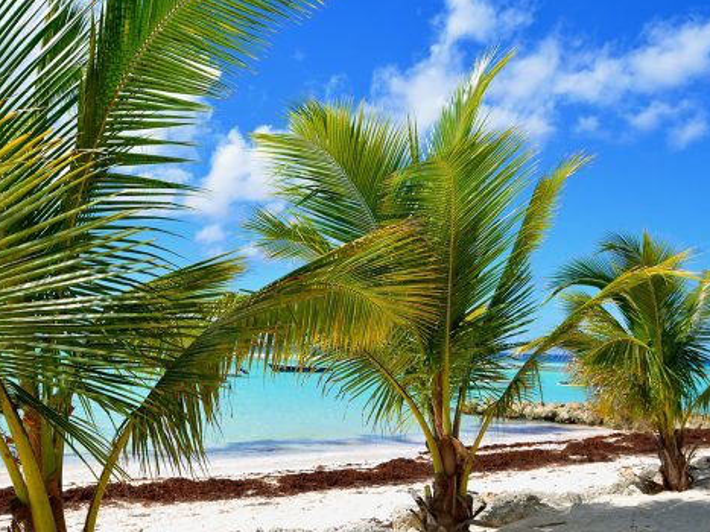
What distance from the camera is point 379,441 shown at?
20.5m

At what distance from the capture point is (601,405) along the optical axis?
29.4ft

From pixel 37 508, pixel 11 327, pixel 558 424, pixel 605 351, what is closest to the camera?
pixel 11 327

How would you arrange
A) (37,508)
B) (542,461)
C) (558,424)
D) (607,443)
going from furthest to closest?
(558,424) > (607,443) > (542,461) > (37,508)

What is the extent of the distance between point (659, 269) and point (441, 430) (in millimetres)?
2012

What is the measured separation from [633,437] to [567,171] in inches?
572

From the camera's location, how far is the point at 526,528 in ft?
21.3

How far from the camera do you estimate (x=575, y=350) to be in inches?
309

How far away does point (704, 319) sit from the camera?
9.32 metres

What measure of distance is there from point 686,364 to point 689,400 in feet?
1.45

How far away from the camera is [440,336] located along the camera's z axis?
6.01 meters

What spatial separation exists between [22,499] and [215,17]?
245cm

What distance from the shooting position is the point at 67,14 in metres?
3.92

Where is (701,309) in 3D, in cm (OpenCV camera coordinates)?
(413, 52, 933)

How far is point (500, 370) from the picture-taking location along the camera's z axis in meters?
6.34

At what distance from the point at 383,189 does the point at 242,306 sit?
8.78ft

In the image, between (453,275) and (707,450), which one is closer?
(453,275)

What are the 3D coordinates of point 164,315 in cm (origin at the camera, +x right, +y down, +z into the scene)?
(-78, 20, 321)

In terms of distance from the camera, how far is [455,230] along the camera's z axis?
589 cm

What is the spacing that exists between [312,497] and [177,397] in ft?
25.1

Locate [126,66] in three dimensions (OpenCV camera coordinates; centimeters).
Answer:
(-109, -95, 374)

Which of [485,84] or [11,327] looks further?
[485,84]

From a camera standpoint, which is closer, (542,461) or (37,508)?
(37,508)
